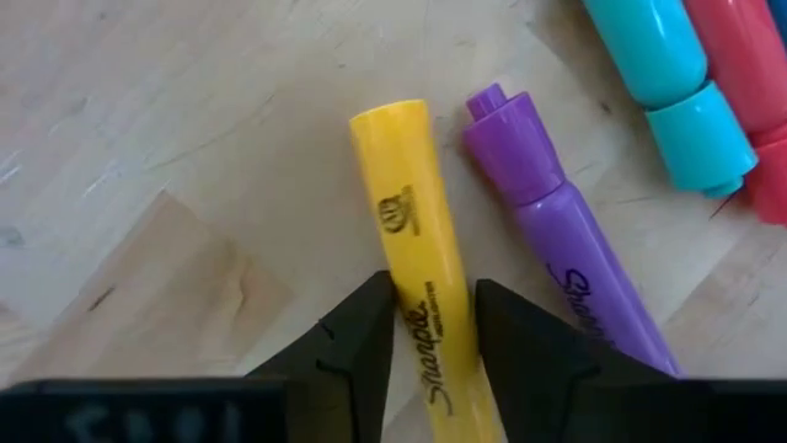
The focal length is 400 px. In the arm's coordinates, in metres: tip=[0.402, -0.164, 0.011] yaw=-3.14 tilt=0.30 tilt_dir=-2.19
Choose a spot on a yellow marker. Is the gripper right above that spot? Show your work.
Yellow marker: at (412, 257)
Spot straight below the gripper: (433, 294)
Error right in the picture ≈ -0.010 m
Error up in the picture ≈ 0.014 m
Picture right, in the arm's axes = (cos(yaw), sin(yaw)) = (cos(-3.14), sin(-3.14)) = (-1.000, -0.002)
Picture up, in the arm's axes = (-sin(yaw), cos(yaw)) = (0.002, -1.000)
Move = error right × picture right + error up × picture up = -0.010 × (-1.000, -0.002) + 0.014 × (0.002, -1.000) = (0.010, -0.014) m
Target = tip + move = (0.402, -0.164) + (0.010, -0.014) = (0.412, -0.178) m
Distance to move = √(0.010² + (-0.014)²) = 0.017 m
Lined up (within 0.02 m)? 0.017 < 0.02, so yes
